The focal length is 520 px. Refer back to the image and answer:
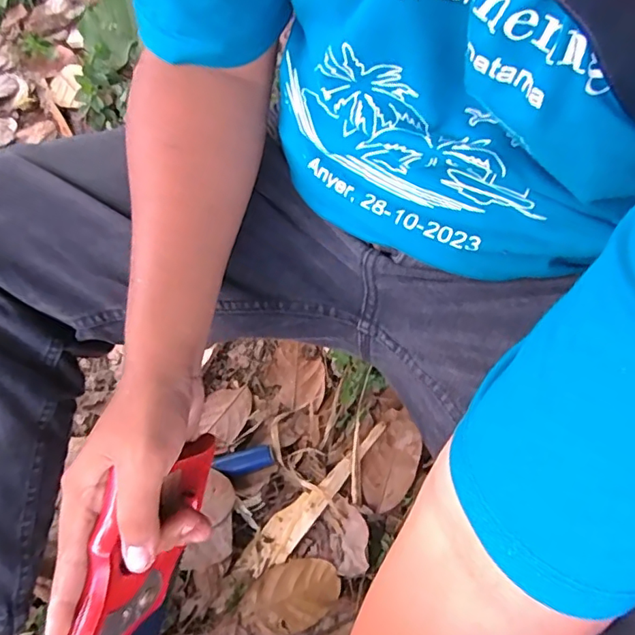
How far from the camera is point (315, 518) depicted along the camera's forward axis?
1.844 feet

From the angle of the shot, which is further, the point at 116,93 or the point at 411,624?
the point at 116,93

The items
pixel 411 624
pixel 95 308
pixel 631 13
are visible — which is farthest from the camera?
pixel 95 308

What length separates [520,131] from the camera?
22.5 centimetres

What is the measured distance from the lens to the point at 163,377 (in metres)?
0.33

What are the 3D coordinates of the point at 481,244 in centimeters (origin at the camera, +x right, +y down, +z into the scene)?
(8.9, -4.0, 28.4)

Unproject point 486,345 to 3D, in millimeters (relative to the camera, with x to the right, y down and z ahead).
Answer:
(101, 16, 313)

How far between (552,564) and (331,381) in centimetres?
47.2

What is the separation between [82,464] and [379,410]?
15.09 inches

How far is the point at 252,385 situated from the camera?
2.146 ft

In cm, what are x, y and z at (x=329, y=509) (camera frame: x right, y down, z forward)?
(1.3, 20.8, 56.8)

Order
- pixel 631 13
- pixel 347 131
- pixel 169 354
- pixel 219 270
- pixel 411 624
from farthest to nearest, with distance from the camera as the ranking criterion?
1. pixel 219 270
2. pixel 169 354
3. pixel 347 131
4. pixel 411 624
5. pixel 631 13

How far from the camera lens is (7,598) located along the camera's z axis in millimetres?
413

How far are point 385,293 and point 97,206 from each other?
236 mm

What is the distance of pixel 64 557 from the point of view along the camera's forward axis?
300 millimetres

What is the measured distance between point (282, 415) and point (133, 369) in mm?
313

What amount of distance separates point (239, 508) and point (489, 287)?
36.8 cm

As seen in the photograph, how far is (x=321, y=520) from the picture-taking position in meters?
0.57

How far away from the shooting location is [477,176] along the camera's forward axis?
0.889ft

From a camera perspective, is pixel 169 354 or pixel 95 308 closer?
pixel 169 354

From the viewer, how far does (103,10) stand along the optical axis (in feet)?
2.88

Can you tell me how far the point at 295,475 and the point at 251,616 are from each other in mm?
141

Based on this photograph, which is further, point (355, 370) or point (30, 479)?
point (355, 370)
